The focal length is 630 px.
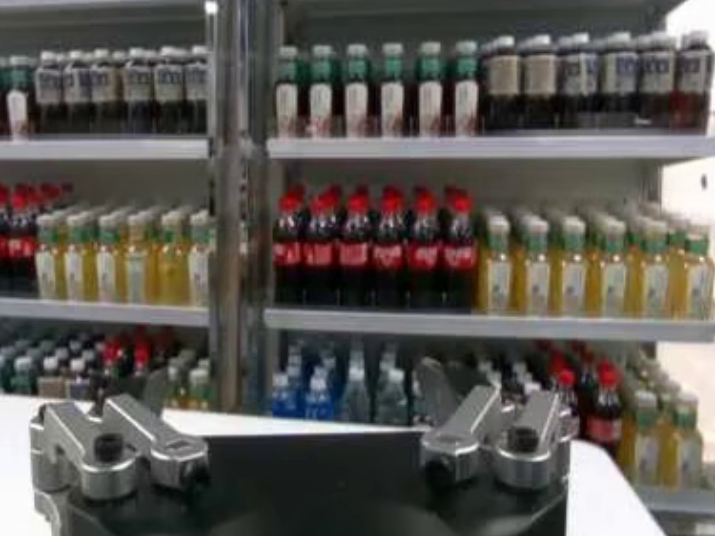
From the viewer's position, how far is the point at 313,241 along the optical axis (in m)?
1.320

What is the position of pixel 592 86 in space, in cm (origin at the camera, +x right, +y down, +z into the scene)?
(45.0, -35.2, 127.5)

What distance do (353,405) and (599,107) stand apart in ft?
2.535

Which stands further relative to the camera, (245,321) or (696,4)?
(696,4)

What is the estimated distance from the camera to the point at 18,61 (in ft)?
4.332

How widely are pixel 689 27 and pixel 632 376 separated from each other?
830 mm

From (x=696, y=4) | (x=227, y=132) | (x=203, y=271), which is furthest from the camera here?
(x=696, y=4)

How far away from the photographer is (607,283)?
128.6 centimetres

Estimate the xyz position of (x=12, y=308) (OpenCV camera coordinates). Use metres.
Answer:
(-0.776, 0.092, 1.341)

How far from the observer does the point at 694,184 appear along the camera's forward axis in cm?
160.7

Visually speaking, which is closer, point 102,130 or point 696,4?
point 102,130

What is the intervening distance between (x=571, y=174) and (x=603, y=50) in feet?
1.191

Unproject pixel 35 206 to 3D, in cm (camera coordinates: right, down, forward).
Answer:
(-74.9, -14.0, 138.5)

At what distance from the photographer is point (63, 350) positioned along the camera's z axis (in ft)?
4.782

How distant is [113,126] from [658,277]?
1.161 metres

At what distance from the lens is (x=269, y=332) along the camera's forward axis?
1.354 meters

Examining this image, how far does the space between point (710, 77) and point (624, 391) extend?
623 millimetres

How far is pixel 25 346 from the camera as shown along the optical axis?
1.506 meters

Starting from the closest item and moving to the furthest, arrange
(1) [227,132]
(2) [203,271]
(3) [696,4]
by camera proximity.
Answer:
(1) [227,132] → (2) [203,271] → (3) [696,4]

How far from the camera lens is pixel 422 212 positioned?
51.74 inches

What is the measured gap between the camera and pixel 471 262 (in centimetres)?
131.3

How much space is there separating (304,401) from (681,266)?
2.574 feet
